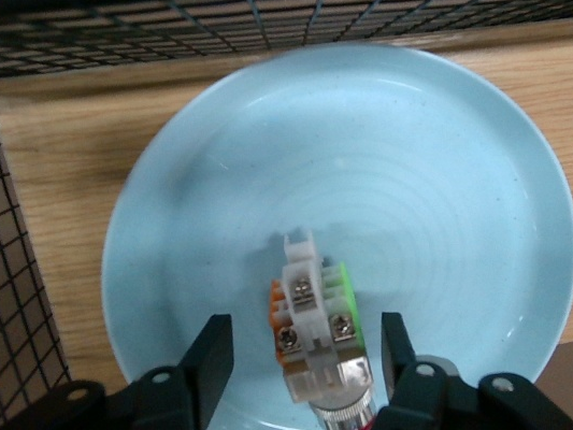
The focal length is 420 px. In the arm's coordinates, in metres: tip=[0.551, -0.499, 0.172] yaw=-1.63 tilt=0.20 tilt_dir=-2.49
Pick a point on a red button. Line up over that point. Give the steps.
Red button: pixel (314, 329)
Spot straight below the gripper: (307, 334)
Error right in the picture ≈ 0.001 m
Error up in the picture ≈ 0.014 m
Picture right, in the arm's axes = (cos(yaw), sin(yaw)) = (cos(-1.63), sin(-1.63)) = (-0.059, -0.998)
Picture up, in the arm's axes = (-sin(yaw), cos(yaw)) = (0.998, -0.059)
Move = error right × picture right + error up × picture up = 0.001 × (-0.059, -0.998) + 0.014 × (0.998, -0.059) = (0.014, -0.002) m
Goal = tip + move = (0.551, -0.499) + (0.014, -0.002) = (0.565, -0.501) m
Length of the move = √(0.014² + (-0.002)²) = 0.014 m
Lined up to begin with (within 0.02 m)? 0.014 < 0.02, so yes
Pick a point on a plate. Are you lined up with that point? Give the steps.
Plate: pixel (416, 172)
Spot straight below the gripper: (307, 334)
Error right in the picture ≈ 0.048 m
Error up in the picture ≈ 0.060 m
Picture right, in the arm's axes = (cos(yaw), sin(yaw)) = (cos(-1.63), sin(-1.63)) = (-0.059, -0.998)
Picture up, in the arm's axes = (-sin(yaw), cos(yaw)) = (0.998, -0.059)
Move = error right × picture right + error up × picture up = 0.048 × (-0.059, -0.998) + 0.060 × (0.998, -0.059) = (0.057, -0.051) m
Goal = tip + move = (0.551, -0.499) + (0.057, -0.051) = (0.608, -0.550) m
Length of the move = √(0.057² + (-0.051)²) = 0.076 m
Lined up (within 0.02 m)? 0.076 ≥ 0.02, so no
